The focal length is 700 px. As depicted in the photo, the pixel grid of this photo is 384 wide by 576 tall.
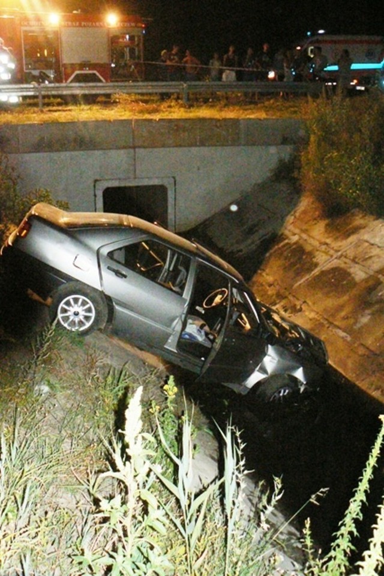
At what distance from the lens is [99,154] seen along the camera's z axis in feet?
51.7

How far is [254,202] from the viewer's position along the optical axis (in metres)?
16.9

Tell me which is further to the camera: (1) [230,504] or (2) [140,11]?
(2) [140,11]

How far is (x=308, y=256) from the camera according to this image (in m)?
13.7

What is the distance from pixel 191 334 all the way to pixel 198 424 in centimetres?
148

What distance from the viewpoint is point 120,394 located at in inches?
259

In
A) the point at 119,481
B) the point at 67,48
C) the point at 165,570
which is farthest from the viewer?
the point at 67,48

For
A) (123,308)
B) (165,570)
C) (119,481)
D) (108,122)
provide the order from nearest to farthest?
(165,570) → (119,481) → (123,308) → (108,122)

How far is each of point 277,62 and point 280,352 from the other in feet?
50.3

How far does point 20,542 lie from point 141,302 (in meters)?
4.29

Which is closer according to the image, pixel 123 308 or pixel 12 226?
pixel 123 308

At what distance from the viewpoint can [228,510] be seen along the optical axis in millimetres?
3914

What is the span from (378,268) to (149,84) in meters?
8.11

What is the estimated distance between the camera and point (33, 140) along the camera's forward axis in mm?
15086

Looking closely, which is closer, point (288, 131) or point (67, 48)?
point (288, 131)

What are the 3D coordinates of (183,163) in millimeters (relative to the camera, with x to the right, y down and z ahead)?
(-206, -2953, 16562)

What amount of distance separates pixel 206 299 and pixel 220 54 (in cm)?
4102

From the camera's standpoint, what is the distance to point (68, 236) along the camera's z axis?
7930 millimetres

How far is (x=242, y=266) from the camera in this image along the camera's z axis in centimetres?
1498

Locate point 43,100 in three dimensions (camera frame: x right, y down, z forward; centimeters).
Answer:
(-425, -537, 2003)

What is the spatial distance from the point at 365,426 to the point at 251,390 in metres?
1.65

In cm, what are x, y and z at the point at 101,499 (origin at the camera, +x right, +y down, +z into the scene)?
(-49, 113, 376)

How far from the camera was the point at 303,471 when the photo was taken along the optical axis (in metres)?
7.38
